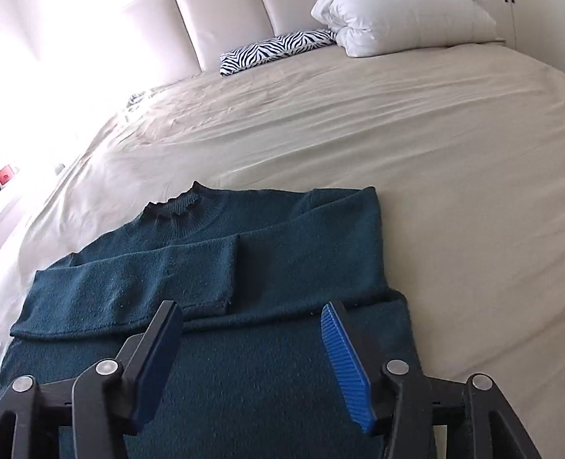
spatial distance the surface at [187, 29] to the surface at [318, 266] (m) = 1.77
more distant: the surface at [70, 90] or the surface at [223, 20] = surface at [70, 90]
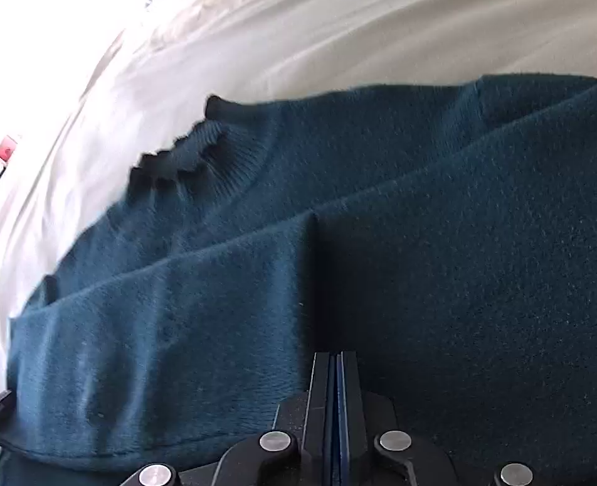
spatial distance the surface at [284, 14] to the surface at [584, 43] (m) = 0.30
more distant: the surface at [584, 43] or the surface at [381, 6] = surface at [381, 6]
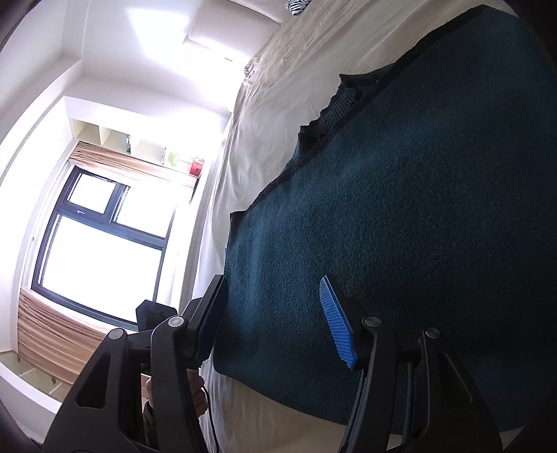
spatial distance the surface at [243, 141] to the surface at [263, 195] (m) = 0.32
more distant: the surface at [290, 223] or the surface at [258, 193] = surface at [258, 193]
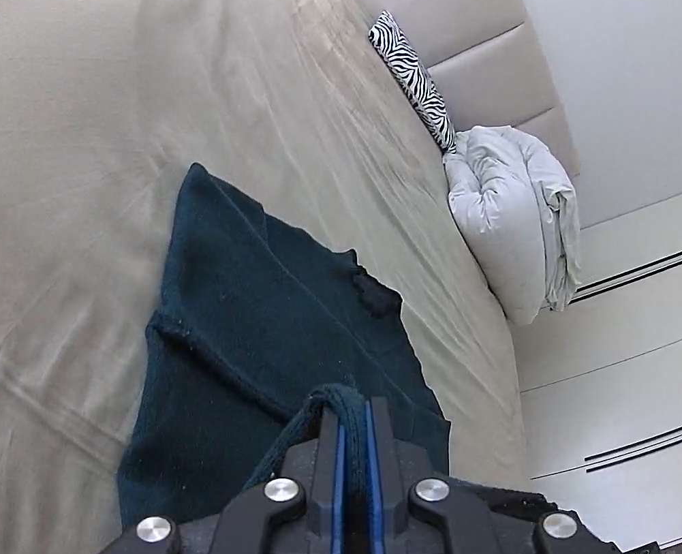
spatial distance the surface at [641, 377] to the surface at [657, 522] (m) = 0.76
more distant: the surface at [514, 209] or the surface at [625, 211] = surface at [625, 211]
